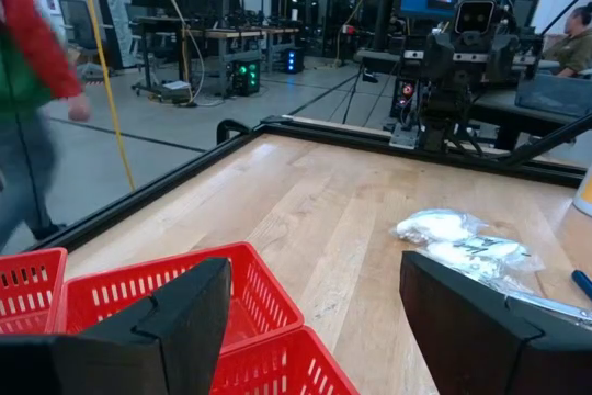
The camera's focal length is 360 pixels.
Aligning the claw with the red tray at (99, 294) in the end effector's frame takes 15.6 cm left and 11.1 cm down.
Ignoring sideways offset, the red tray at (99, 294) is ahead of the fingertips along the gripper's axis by 14.3 cm.
